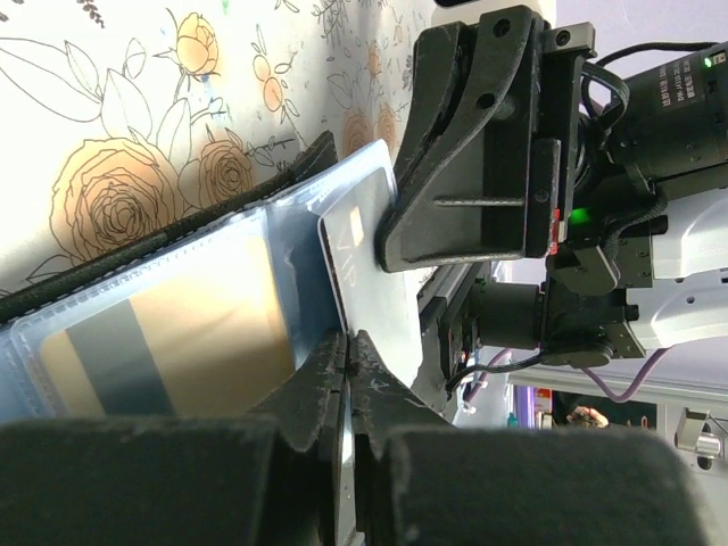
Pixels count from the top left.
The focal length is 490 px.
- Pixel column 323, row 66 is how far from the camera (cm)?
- 21.1cm
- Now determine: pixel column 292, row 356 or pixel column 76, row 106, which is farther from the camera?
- pixel column 292, row 356
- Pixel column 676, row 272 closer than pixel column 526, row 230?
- nope
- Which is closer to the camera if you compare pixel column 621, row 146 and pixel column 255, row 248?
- pixel column 255, row 248
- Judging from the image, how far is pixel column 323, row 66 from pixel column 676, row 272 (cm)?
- 25.2cm
